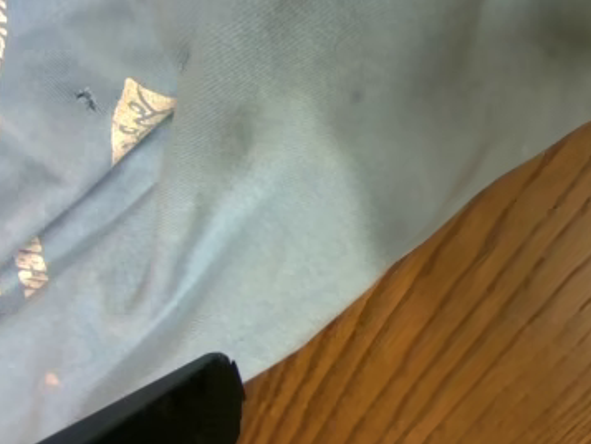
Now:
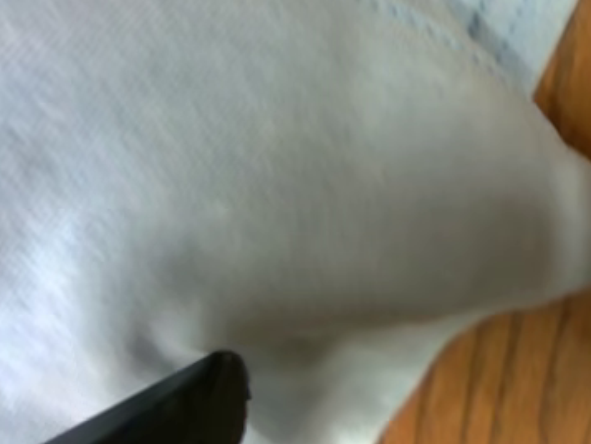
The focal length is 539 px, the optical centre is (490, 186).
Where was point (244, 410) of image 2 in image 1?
on the gripper
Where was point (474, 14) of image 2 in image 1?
out of view
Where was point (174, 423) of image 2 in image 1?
on the gripper
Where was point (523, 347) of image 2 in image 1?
out of view
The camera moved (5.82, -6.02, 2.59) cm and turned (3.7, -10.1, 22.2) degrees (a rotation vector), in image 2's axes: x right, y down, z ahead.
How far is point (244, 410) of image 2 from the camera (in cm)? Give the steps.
Match in image 1: it moves with the camera, so can't triangulate
Depth ≈ 9.5 cm
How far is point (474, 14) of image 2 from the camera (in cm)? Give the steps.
Match in image 1: out of view, so can't triangulate
Depth ≈ 9.9 cm
